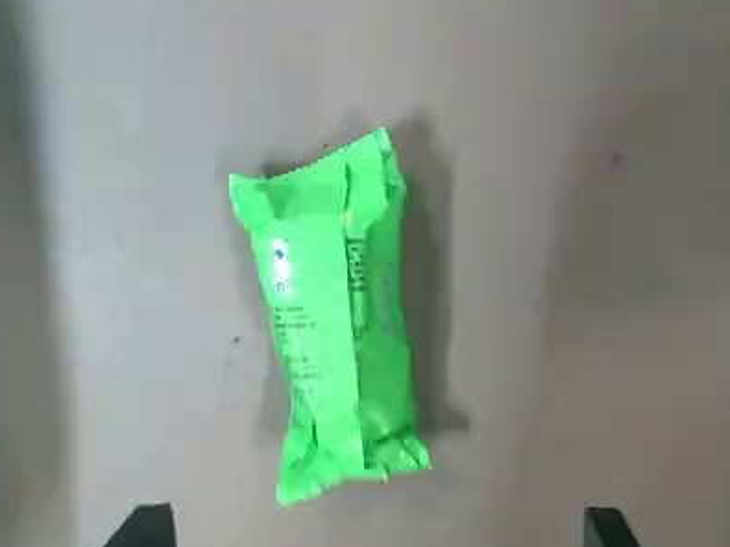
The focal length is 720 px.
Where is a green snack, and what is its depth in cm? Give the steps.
Position in the image: (320, 224)
Edge pixels: (313, 162), (363, 476)
Span in pixels = √((363 - 313)² + (476 - 162)²) = 318 px
Actual span ≈ 11.1 cm
Depth = focal length × actual span / span in pixels = 720 × 11.1 / 318 = 25.1 cm
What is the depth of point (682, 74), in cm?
24.9
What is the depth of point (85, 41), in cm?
25.5
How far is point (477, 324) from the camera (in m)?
0.271
